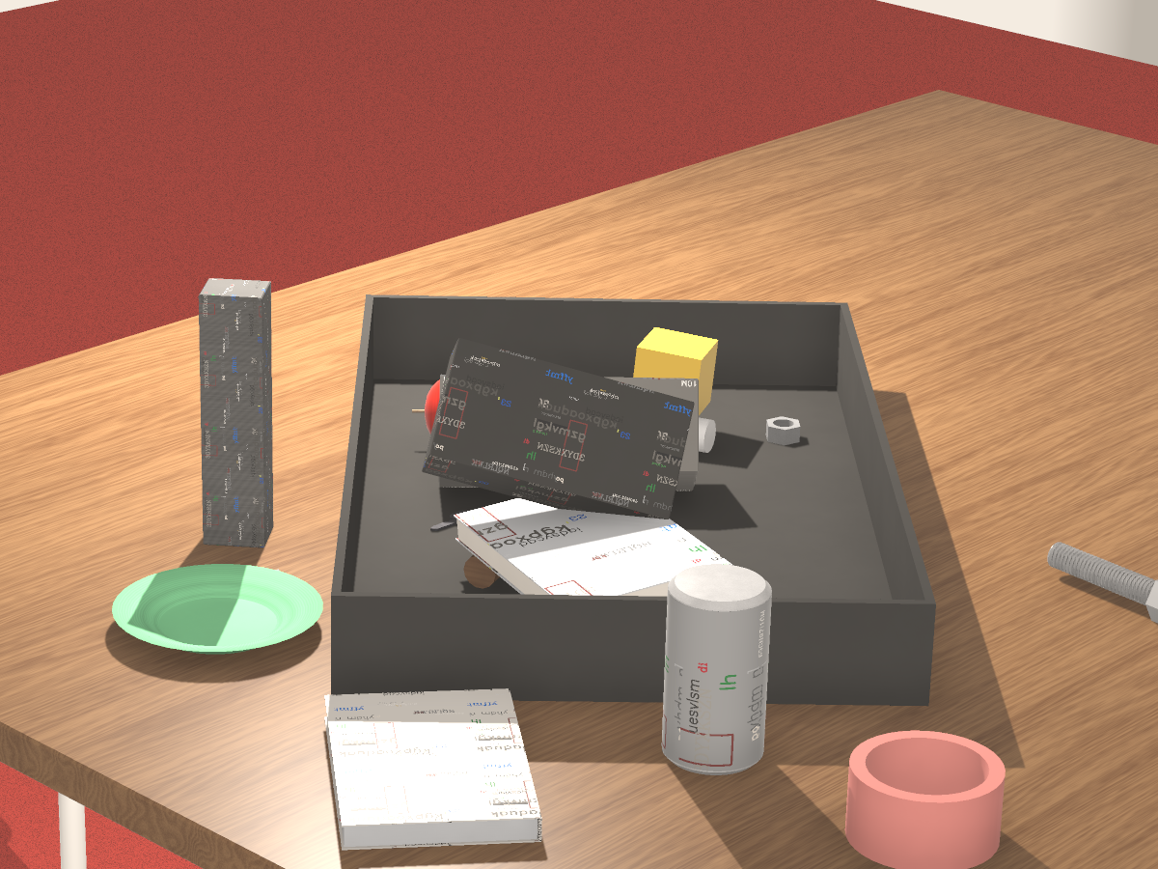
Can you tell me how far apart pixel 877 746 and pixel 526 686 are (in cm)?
26.8

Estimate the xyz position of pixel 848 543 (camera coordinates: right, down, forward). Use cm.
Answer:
(20.1, 8.1, 244.1)

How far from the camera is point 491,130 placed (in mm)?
6651

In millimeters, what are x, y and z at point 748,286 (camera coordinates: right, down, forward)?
(154, -135, 2989)

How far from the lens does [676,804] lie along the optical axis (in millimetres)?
2058

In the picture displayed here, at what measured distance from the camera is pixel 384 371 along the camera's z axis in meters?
2.73

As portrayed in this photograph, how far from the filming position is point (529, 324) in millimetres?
2721

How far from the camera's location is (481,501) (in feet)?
8.19

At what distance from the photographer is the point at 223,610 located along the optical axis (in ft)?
7.55

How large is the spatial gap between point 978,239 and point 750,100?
3808 millimetres

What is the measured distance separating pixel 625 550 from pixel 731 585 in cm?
22.0

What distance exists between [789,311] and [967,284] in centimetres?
34.3

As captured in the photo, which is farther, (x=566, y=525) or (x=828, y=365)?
(x=828, y=365)

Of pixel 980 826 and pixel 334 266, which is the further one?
pixel 334 266

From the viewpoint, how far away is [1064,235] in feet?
10.35

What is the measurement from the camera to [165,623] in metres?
2.28

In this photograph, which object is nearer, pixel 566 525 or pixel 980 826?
pixel 980 826

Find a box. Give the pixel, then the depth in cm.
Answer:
(557, 434), 233.2 cm
